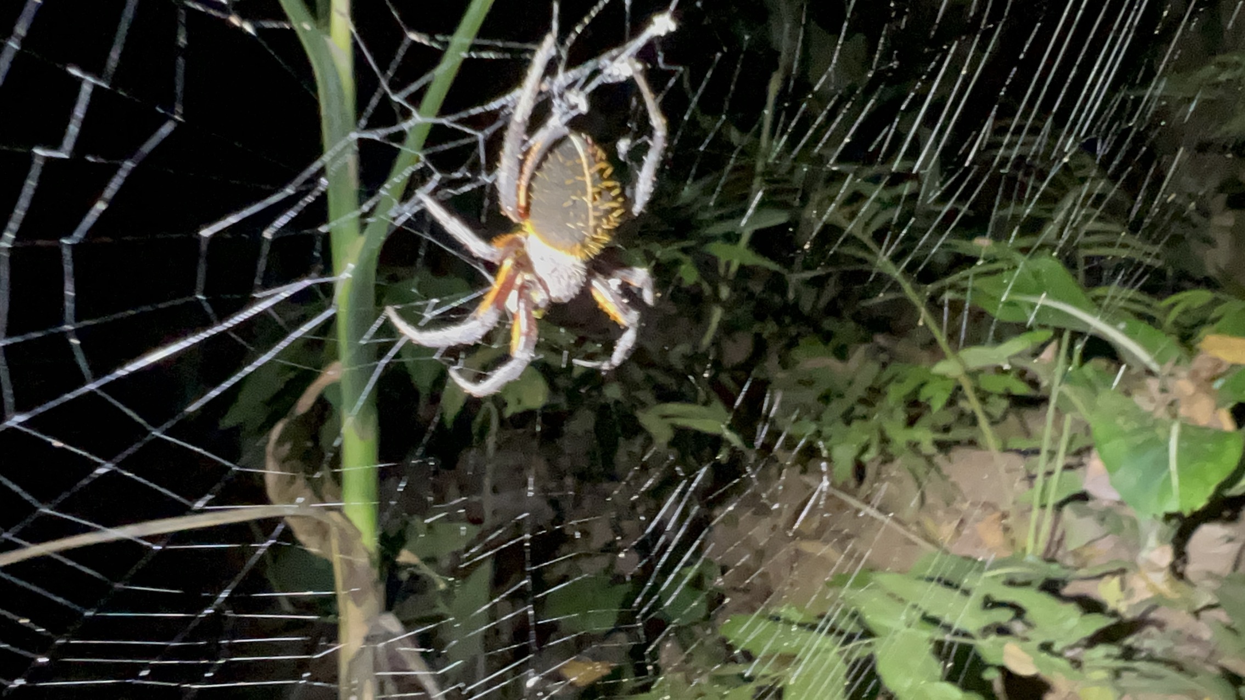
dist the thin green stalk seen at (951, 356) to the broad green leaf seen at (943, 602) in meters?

Just about 0.156 metres.

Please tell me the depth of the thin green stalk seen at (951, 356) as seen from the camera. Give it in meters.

Around 0.456 metres.

